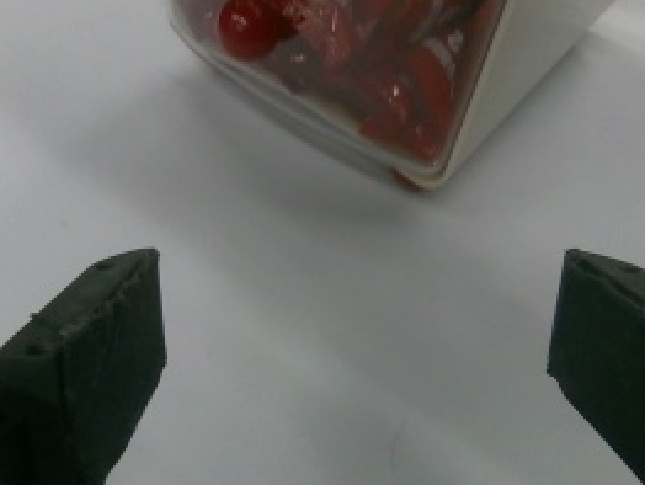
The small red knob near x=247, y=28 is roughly 1.6 cm across.
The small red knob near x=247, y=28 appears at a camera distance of 14.1 cm.
